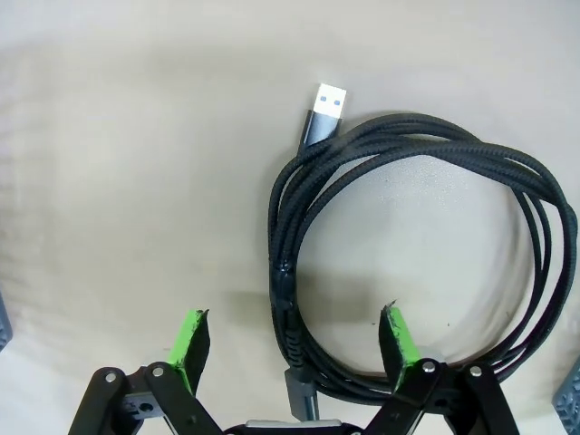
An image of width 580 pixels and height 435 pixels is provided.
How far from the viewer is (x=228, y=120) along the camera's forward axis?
5.51 inches

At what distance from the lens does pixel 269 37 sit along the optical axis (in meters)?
0.128

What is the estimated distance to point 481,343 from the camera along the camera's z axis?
0.174m

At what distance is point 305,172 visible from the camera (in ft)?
0.450

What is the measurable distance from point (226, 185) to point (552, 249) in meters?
0.192

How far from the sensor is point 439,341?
0.570 feet

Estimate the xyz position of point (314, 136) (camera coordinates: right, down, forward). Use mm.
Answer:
(11, -38, 138)

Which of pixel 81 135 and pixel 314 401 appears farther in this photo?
pixel 314 401

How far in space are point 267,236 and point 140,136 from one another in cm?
7.9

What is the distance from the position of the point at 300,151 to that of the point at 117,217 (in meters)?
0.100

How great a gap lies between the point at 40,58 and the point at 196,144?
0.114m

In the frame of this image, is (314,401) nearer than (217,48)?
No

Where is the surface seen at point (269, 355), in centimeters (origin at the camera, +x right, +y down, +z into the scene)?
(-1.2, 7.6, 17.9)

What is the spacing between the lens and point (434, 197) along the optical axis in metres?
0.147

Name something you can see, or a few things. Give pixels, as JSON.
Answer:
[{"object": "black braided cable", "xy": [407, 137]}]

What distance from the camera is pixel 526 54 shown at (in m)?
0.121

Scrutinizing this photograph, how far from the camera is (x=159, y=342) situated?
0.180m
